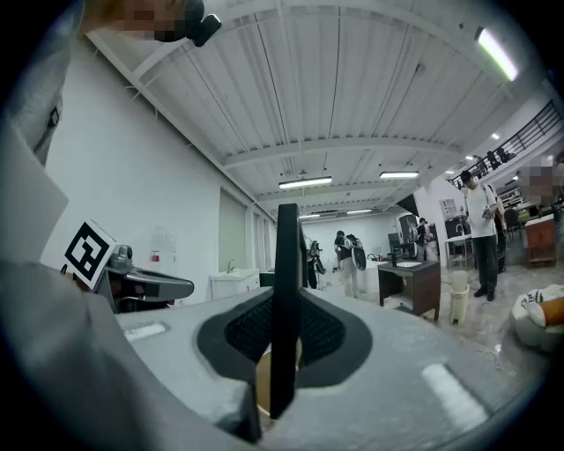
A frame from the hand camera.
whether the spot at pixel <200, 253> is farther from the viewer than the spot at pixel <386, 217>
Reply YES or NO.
NO
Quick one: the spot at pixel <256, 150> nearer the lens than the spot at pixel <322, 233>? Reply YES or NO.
YES
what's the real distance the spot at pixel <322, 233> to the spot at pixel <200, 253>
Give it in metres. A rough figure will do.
5.0 m
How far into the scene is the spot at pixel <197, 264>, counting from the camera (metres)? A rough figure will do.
1.7 m
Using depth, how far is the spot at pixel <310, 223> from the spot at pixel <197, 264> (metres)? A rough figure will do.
5.0 m
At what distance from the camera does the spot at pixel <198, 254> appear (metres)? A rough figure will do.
1.7 m
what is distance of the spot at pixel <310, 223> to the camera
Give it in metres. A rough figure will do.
6.0 m
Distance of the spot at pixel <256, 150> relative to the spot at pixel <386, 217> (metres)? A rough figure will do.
6.2 m
